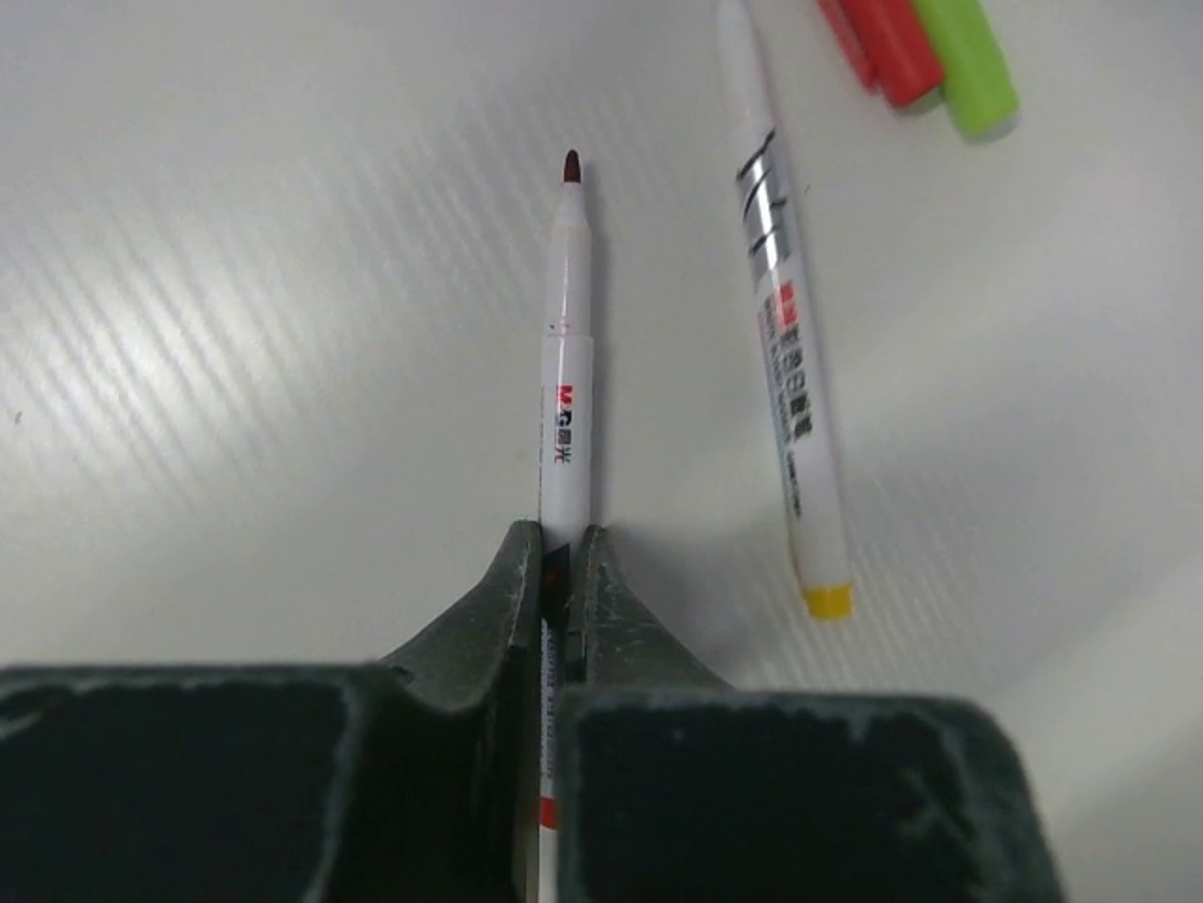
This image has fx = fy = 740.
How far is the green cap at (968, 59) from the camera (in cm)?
14.0
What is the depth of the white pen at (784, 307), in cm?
14.0
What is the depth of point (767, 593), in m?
0.154
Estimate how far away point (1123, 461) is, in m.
0.158
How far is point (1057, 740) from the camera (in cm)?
3.3
